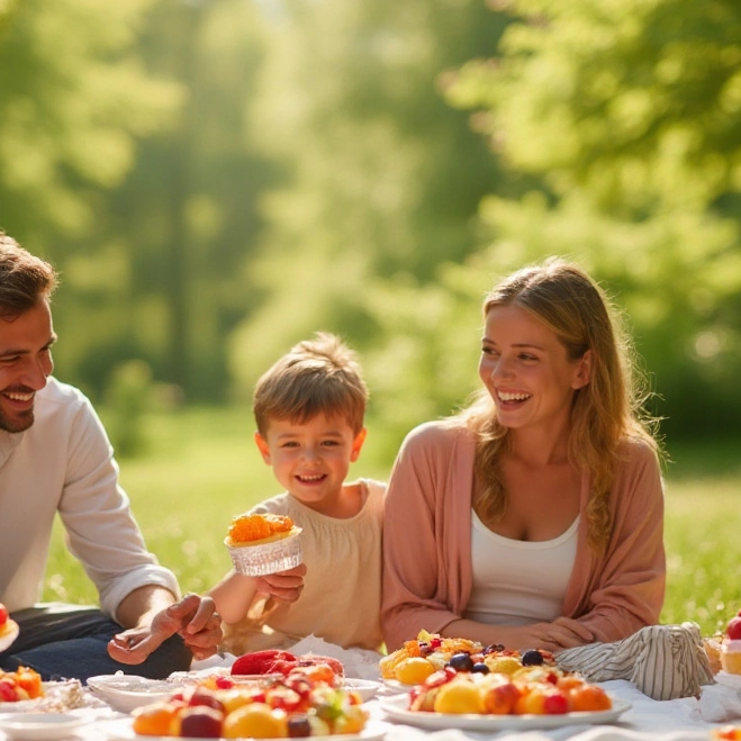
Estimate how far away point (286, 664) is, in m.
4.648
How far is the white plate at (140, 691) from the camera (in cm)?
452.3
